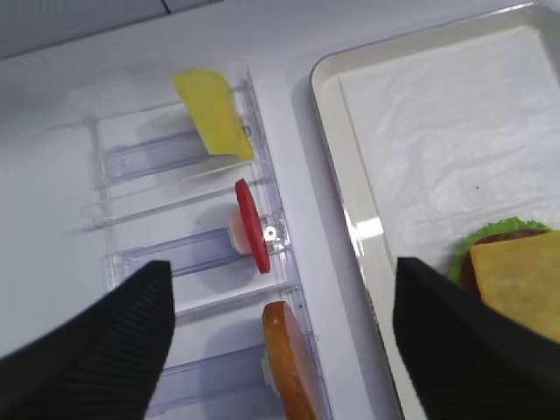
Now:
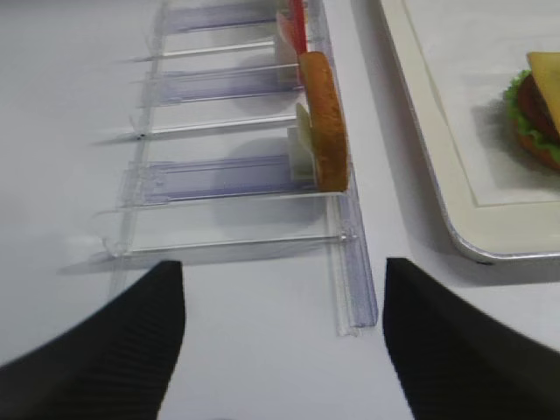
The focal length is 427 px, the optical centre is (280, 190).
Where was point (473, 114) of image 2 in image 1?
hidden
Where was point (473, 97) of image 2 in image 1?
[421, 252]
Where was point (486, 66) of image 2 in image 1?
[432, 208]
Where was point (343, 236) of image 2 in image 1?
out of view
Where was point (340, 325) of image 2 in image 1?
out of view
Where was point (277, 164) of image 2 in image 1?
[254, 354]
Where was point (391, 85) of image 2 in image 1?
[344, 239]
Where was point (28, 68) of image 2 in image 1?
out of view
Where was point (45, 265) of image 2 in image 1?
out of view
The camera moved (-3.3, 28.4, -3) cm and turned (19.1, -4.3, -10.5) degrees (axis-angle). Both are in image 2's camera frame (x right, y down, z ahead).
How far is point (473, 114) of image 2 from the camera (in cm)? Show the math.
Match in image 1: hidden, so can't triangulate
Depth ~ 35.9 cm
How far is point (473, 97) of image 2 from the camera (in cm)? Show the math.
Match in image 1: (421, 252)
Lens distortion: small
Corrected for the turn = (421, 252) rotated by (-19.1, 4.3, 10.5) degrees = (448, 448)
Shift in y = 448 - 97 = 351 px
Pixels from centre = 448 - 190 = 258 px
Depth = (focal length * move down - pixels from centre * move ahead) / shift = (427 * 28.4 - 258 * (-3)) / 351 = (12126.8 - (-774)) / 351 = 12900.8 / 351 = 36.8 cm
